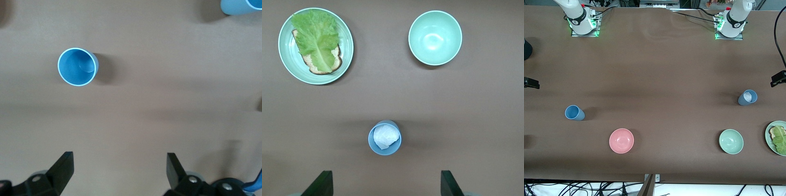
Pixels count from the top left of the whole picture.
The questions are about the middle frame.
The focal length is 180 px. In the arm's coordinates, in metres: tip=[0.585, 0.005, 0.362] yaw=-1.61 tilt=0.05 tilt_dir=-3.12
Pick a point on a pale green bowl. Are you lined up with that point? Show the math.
Pale green bowl: at (435, 37)
Going straight down, the gripper lands at: (395, 108)
Error right in the picture ≈ 0.115 m
Error up in the picture ≈ 0.196 m
Picture right, in the arm's axes = (cos(yaw), sin(yaw)) = (cos(-1.61), sin(-1.61)) = (-0.039, -0.999)
Picture up, in the arm's axes = (-sin(yaw), cos(yaw)) = (0.999, -0.039)
Move = error right × picture right + error up × picture up = 0.115 × (-0.039, -0.999) + 0.196 × (0.999, -0.039) = (0.191, -0.123) m
Goal = tip + move = (0.585, 0.005) + (0.191, -0.123) = (0.776, -0.118) m
Length of the move = √(0.191² + (-0.123)²) = 0.227 m
Lined up (within 0.02 m)? 0.227 ≥ 0.02, so no
